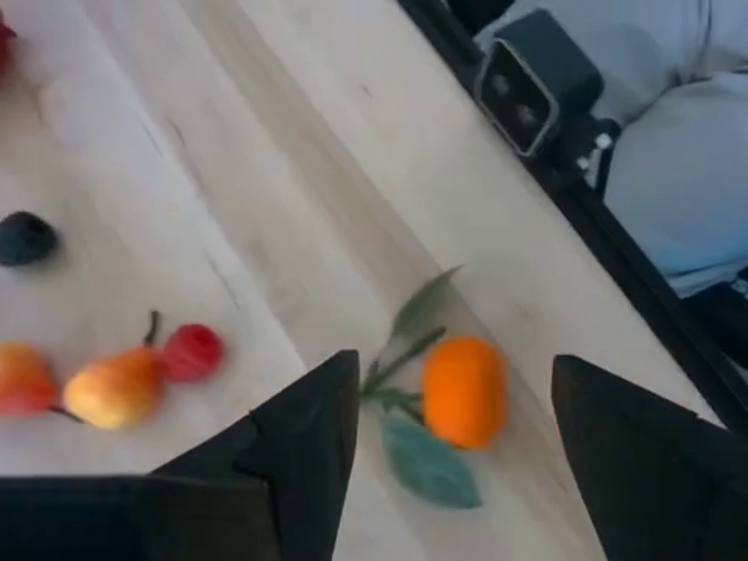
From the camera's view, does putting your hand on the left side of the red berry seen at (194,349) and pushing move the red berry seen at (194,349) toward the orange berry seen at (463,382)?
yes
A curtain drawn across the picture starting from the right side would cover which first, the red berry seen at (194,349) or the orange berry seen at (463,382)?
the orange berry
